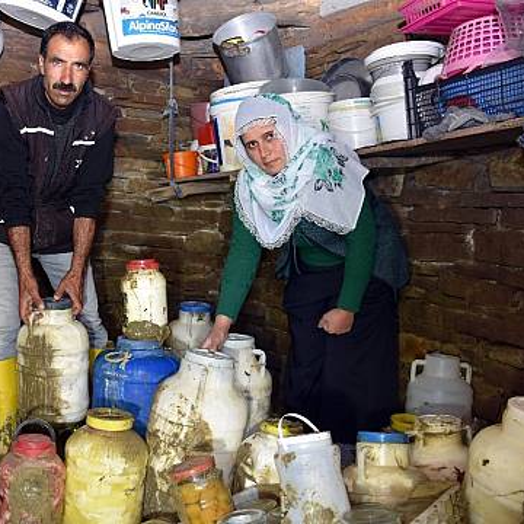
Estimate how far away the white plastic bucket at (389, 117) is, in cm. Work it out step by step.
Edges: (388, 99), (395, 141)
Actual size: about 18.0 cm
Size in the image = sqrt((395 - 388)^2 + (141 - 99)^2) = 43 px
Focal length: about 730 px
Depth = focal length * actual size / size in the image = 730 * 18.0 / 43 = 305.6 cm
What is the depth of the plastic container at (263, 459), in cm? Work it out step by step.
Edges: (275, 418), (244, 489)
Actual size: about 26.5 cm
Size in the image = sqrt((275 - 244)^2 + (489 - 418)^2) = 77 px
Depth = focal length * actual size / size in the image = 730 * 26.5 / 77 = 251.2 cm
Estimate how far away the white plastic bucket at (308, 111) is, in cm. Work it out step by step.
Edges: (280, 95), (332, 95)
Actual size: about 25.7 cm
Size in the image = 332 - 280 = 52 px
Depth = focal length * actual size / size in the image = 730 * 25.7 / 52 = 360.8 cm
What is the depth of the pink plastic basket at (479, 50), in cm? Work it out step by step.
Edges: (440, 76), (519, 53)
Actual size: about 30.1 cm
Size in the image = sqrt((519 - 440)^2 + (76 - 53)^2) = 82 px
Depth = focal length * actual size / size in the image = 730 * 30.1 / 82 = 268.0 cm
